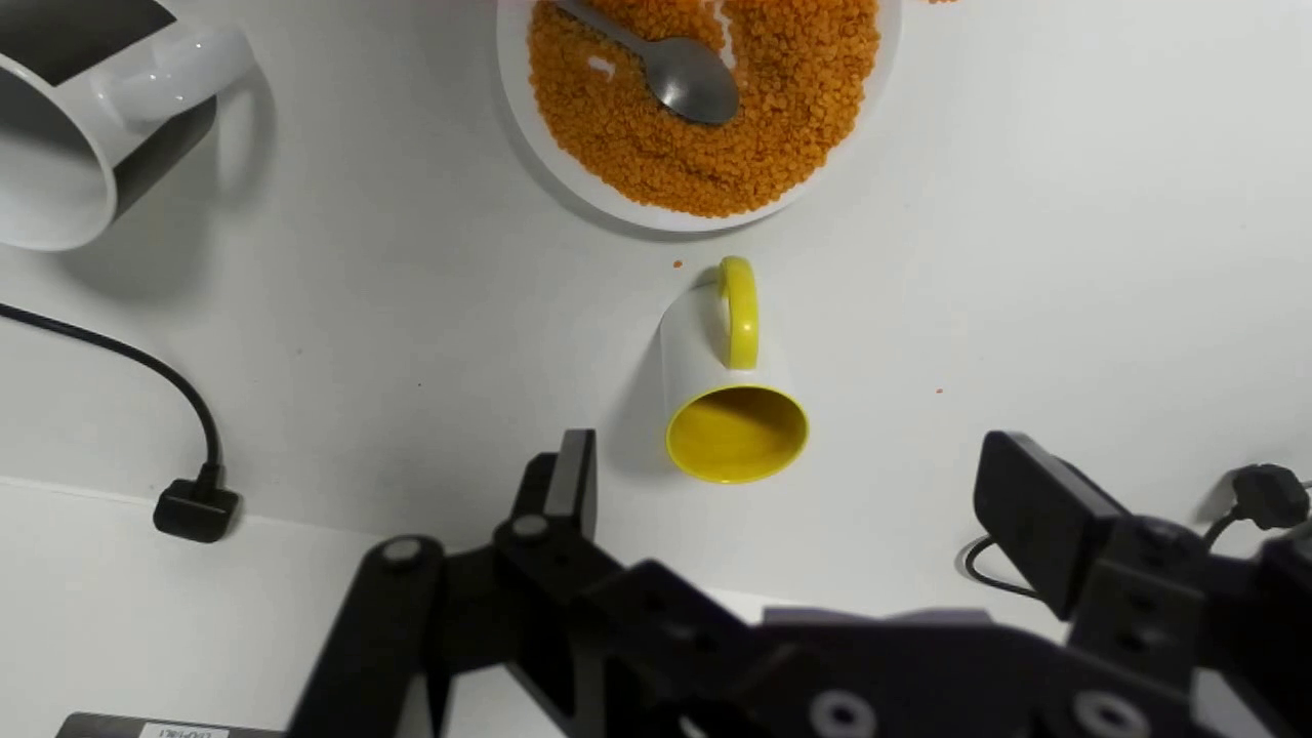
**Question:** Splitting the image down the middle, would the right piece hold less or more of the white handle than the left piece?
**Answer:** less

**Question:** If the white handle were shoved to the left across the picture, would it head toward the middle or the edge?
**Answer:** the edge

